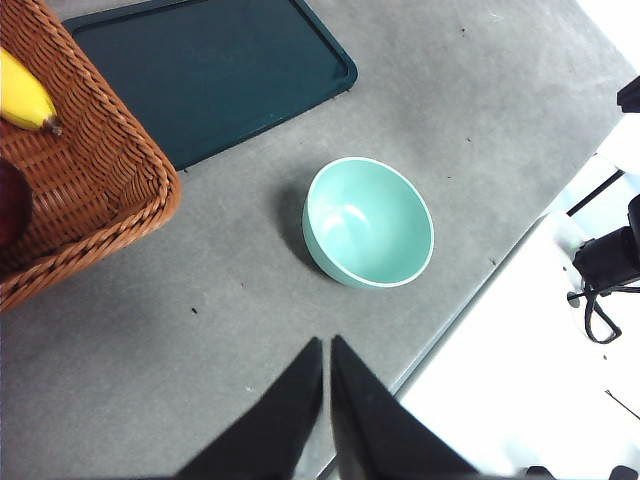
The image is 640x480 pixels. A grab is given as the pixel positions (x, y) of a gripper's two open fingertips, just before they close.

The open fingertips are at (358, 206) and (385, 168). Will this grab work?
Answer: Yes

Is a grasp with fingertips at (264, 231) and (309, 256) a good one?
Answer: No

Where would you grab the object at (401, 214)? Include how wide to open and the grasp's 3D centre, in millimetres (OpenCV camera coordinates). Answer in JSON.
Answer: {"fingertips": [[367, 234], [397, 317]], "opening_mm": 78, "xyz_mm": [48, 30, 398]}

